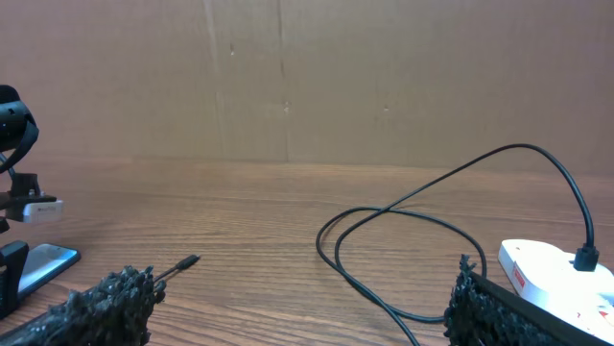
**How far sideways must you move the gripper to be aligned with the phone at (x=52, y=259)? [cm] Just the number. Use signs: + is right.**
-32.2

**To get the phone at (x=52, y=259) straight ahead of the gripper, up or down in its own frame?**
down

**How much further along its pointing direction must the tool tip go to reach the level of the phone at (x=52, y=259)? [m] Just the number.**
0.236

